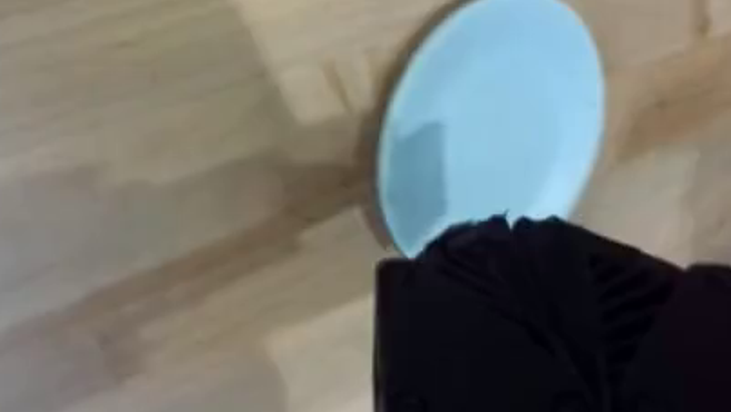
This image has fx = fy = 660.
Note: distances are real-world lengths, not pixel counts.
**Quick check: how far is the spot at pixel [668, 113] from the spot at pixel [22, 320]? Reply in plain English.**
Roughly 11.6 inches in a straight line.

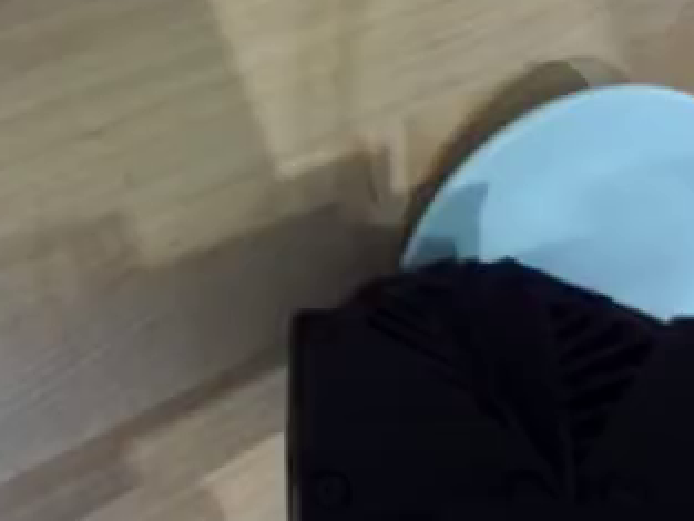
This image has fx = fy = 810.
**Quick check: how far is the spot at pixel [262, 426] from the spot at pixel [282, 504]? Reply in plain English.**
Roughly 1.2 inches in a straight line.

